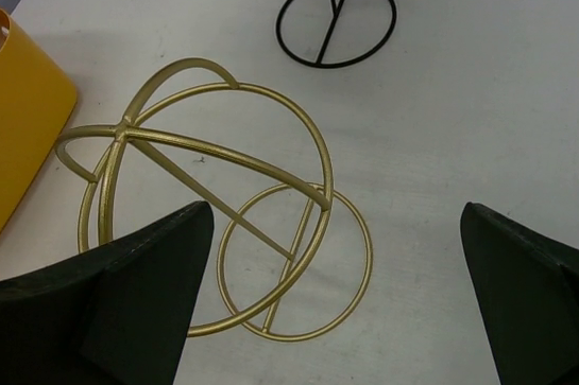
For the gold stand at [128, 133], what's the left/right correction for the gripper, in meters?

0.078 meters left

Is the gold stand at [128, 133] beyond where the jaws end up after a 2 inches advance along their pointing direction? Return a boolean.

false

